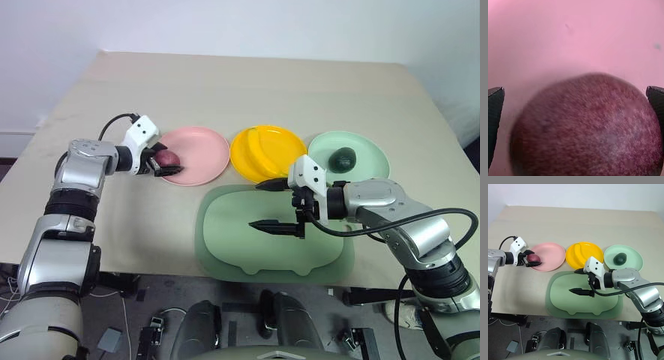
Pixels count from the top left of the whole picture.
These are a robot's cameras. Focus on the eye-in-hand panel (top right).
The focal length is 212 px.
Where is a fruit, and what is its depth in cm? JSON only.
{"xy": [589, 139], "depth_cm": 6.7}
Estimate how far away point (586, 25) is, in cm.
13.9
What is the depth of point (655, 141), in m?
0.07
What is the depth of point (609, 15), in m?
0.14
